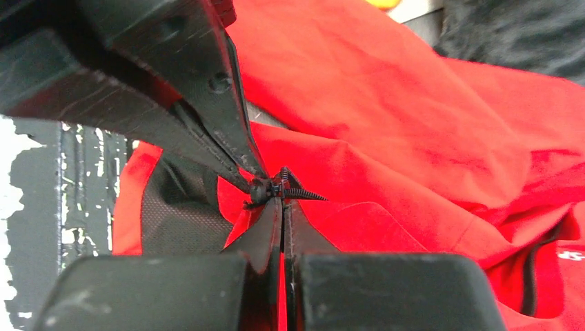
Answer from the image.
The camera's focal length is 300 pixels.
### Say the depth of pixel (52, 280). Reply in plain English.
Estimated at 264 millimeters.

### Depth of pixel (250, 29) from the viewer? Reply in plain English.
It's roughly 305 millimeters from the lens.

### Find the depth of pixel (47, 139). Reply in plain English.
Roughly 287 millimeters.

### Pixel (365, 38) is how far from the camera? Reply in plain English.
Approximately 297 millimeters.

### how far between pixel (365, 38) and pixel (250, 29)
Reply in plain English.
I get 117 millimeters.

### How much distance separates the camera from pixel (132, 87)? Reply in plain English.
Looks like 78 millimeters.

